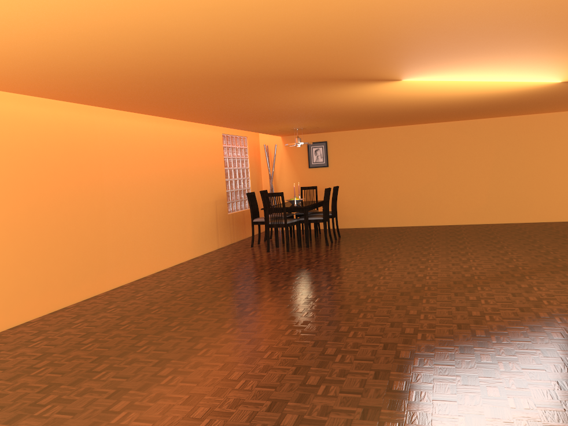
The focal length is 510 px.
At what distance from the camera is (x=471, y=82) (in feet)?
14.4

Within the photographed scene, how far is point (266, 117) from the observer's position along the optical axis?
602 cm

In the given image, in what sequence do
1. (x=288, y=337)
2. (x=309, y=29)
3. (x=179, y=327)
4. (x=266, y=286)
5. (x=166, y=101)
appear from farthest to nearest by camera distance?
(x=266, y=286)
(x=166, y=101)
(x=179, y=327)
(x=288, y=337)
(x=309, y=29)

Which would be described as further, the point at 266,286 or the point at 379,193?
the point at 379,193

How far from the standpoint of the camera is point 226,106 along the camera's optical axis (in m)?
4.91

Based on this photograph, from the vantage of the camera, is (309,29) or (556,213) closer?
(309,29)

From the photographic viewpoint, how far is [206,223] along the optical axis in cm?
723

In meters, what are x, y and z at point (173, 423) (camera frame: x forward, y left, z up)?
(2.21, 0.48, -0.91)

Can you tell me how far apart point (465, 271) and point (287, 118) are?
278 centimetres

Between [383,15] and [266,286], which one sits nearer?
[383,15]

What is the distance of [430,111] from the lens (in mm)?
6588

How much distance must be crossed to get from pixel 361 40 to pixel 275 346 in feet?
6.00

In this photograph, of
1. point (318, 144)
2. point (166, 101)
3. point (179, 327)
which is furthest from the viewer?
point (318, 144)

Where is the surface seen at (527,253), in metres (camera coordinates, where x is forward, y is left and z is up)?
(5.63, -2.67, -0.44)

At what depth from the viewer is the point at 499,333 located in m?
3.10

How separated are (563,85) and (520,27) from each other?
9.18 feet

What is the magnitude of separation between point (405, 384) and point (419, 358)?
354 mm

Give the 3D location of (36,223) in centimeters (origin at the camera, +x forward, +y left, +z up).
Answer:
(423, 204, -8)

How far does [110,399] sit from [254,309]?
1.64m

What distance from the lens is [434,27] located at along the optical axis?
2542 millimetres

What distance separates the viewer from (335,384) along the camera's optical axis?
99.1 inches

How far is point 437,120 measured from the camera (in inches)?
314

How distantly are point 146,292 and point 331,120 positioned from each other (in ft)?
11.2
